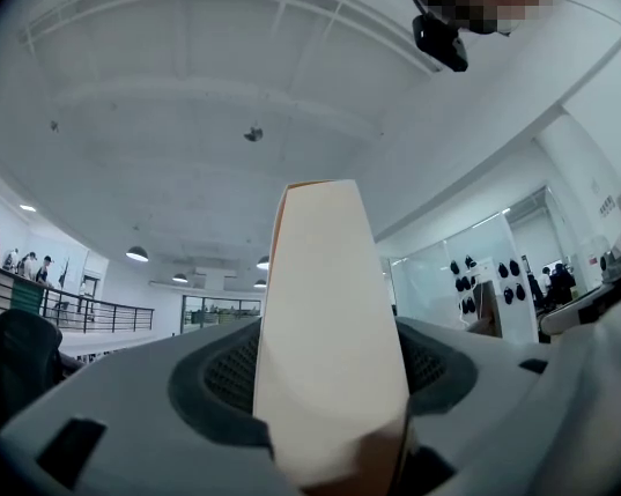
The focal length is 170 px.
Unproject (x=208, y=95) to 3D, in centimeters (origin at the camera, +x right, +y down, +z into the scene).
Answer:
(-133.5, -187.3, 156.7)

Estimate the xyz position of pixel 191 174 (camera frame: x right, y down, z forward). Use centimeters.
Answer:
(-237.7, -140.4, 292.6)

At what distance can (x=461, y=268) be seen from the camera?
271.8cm

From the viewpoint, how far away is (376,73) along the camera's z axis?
141.8cm

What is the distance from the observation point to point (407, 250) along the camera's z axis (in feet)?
13.050

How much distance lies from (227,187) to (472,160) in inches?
155.79

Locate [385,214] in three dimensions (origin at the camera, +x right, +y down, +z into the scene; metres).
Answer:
(1.000, -0.441, 2.158)

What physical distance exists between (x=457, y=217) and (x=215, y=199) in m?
5.180

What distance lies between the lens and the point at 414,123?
1.590m

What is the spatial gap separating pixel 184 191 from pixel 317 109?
327.6 centimetres

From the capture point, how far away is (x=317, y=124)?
208.8 centimetres

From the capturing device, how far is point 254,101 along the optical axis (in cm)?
173.2

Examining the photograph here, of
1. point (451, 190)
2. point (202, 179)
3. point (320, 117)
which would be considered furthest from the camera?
point (202, 179)

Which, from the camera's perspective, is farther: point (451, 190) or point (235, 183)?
point (235, 183)

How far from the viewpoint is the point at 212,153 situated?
2585 mm

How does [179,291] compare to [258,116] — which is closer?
[258,116]

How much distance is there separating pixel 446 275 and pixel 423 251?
0.831 metres

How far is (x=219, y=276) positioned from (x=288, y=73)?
6.291 metres

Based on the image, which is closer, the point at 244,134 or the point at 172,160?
the point at 244,134

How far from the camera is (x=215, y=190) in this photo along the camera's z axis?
338.4cm

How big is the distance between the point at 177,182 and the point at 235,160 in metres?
1.511

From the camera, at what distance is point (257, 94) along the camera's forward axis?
167.8 cm

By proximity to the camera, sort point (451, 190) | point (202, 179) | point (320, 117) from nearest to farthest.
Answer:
1. point (451, 190)
2. point (320, 117)
3. point (202, 179)
